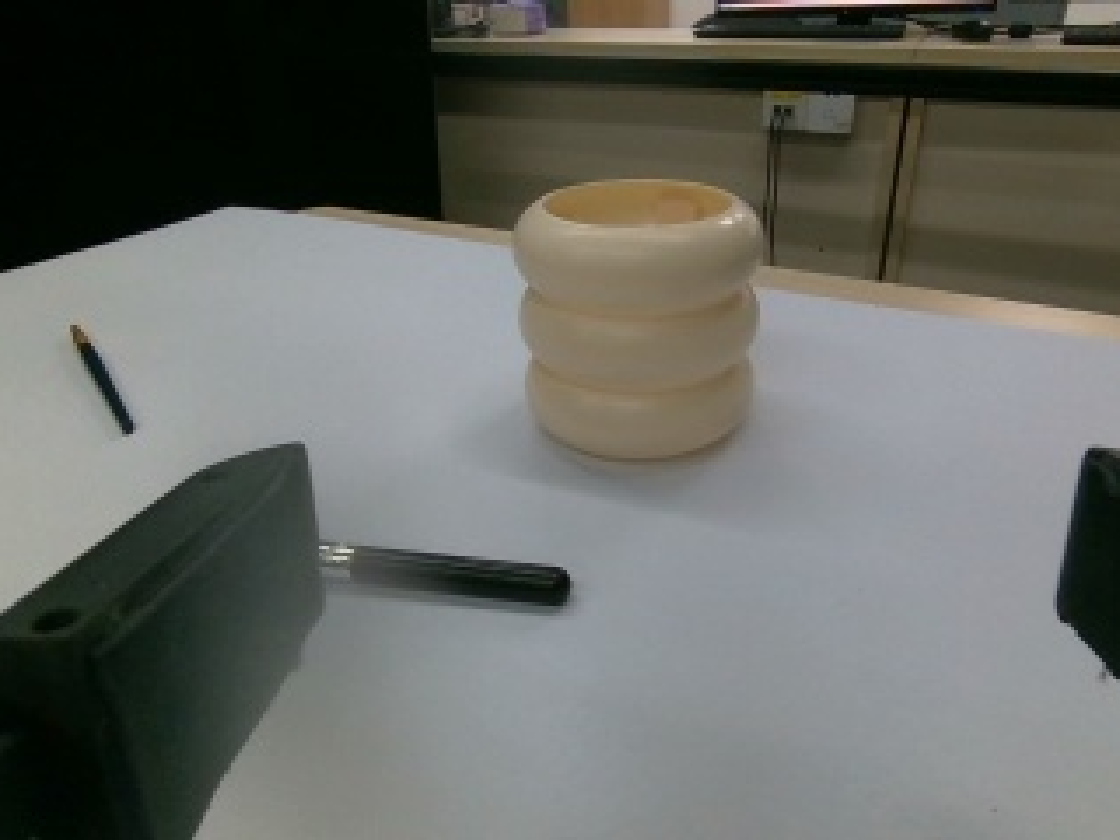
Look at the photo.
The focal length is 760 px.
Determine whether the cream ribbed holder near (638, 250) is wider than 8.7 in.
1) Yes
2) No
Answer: 2)
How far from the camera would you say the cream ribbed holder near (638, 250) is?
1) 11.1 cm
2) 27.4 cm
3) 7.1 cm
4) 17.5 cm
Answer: 2)
